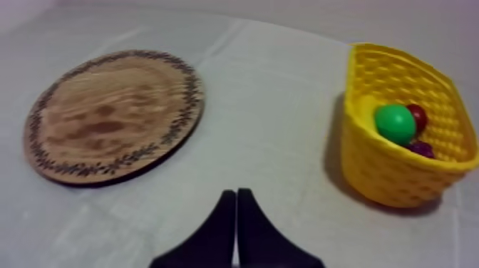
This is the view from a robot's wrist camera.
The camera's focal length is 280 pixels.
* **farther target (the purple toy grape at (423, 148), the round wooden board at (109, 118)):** The round wooden board.
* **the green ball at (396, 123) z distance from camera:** 0.326 m.
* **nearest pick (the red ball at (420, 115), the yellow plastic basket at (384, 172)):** The yellow plastic basket.
